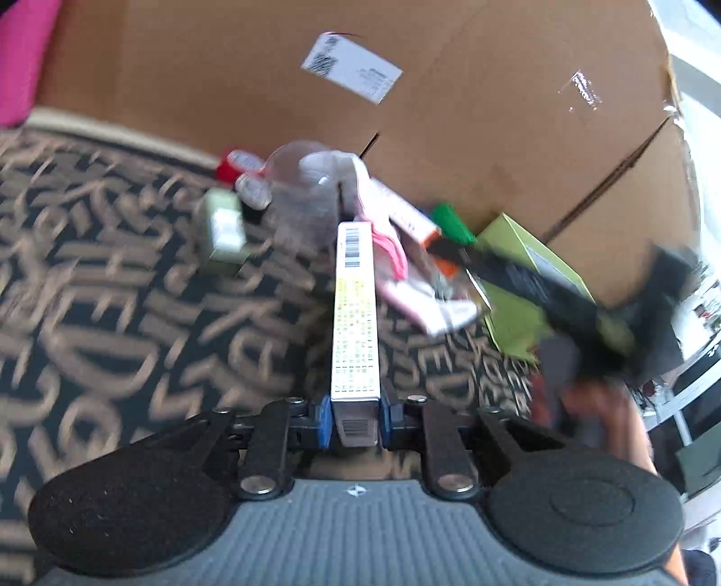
- How much jaw opening does the long narrow white box at column 354, row 315 require? Give it in cm. Roughly is fine. Leave out the unit.
= 2
- Give an estimate of the distance between the lime-green bin at column 522, row 252 and the pale green box at column 223, row 232. Give it in cm. Roughly is fine. Leave out the unit.
= 32
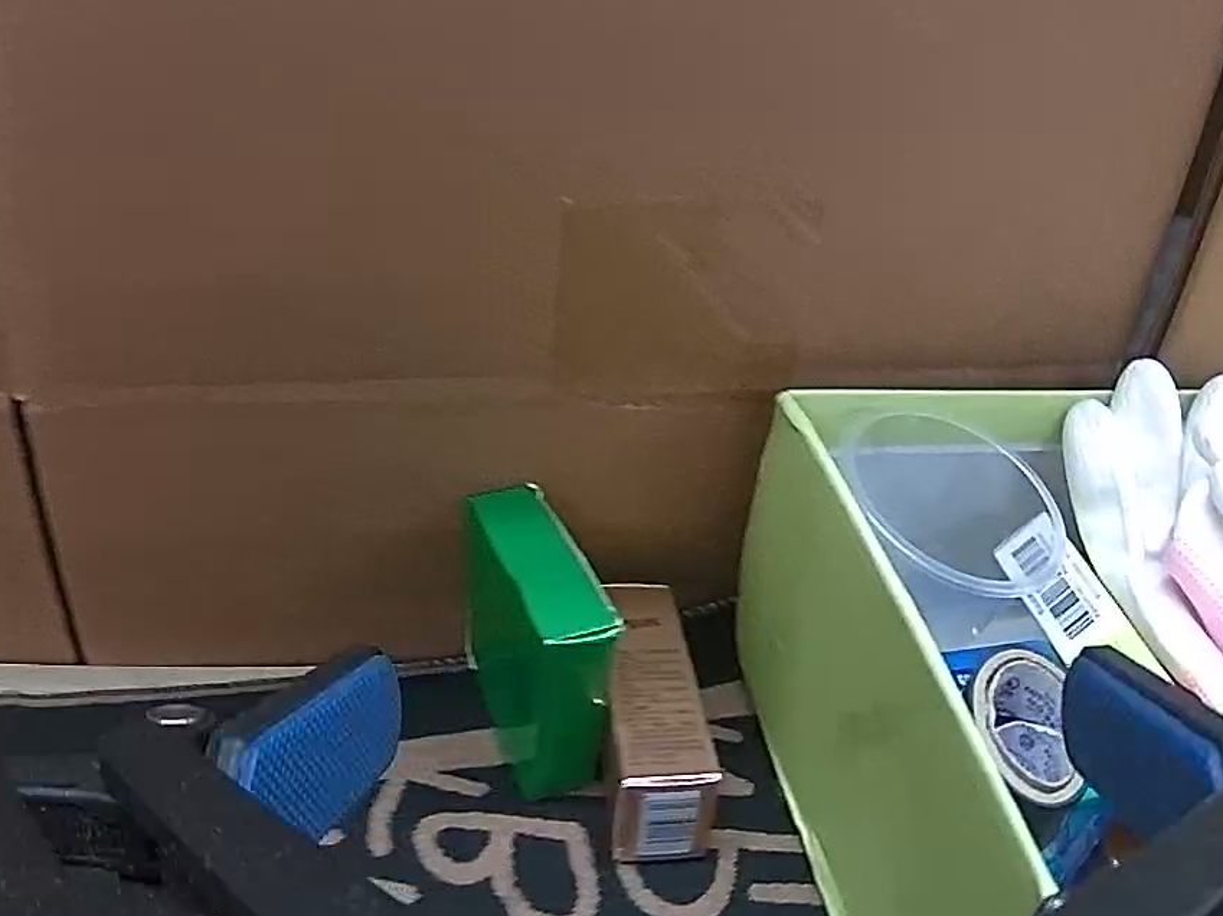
- Give an estimate of the distance between the lime-green open box at column 860, row 689 and the small green carton at column 536, row 645. Give it in cm. Roughly is fine. Leave out the unit.
= 8
